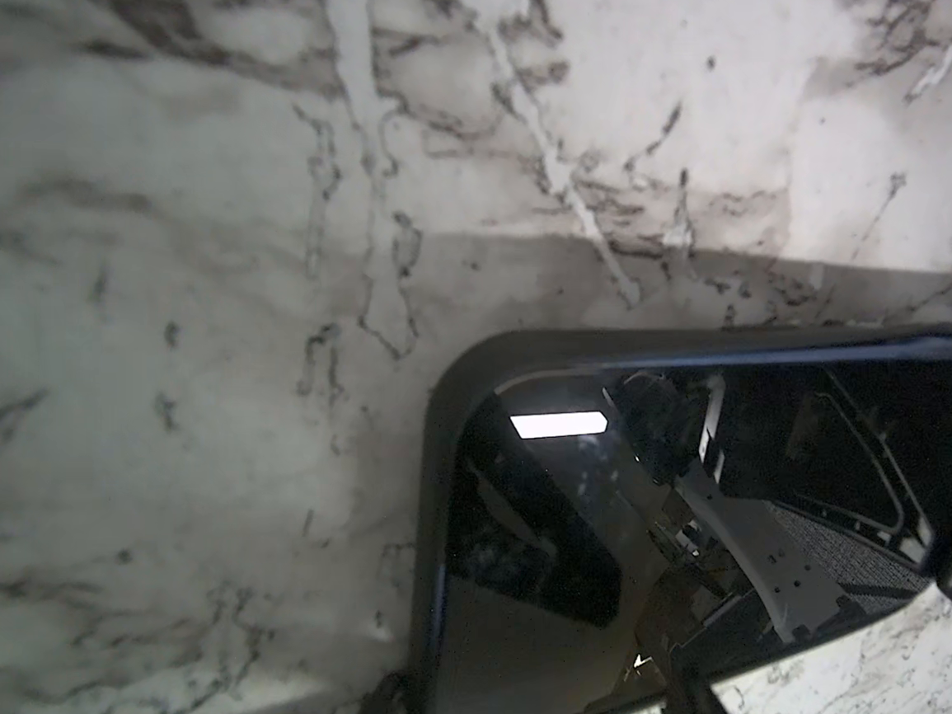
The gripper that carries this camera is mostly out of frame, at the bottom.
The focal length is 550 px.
[INFO] TCP lateral offset to the black phone case at 451,391: 1 cm left
[INFO] Image vertical correction to aim the fingers at the black phone case at 451,391: up
[INFO] approach-axis distance from the fingertips to the black phone case at 451,391: 1 cm
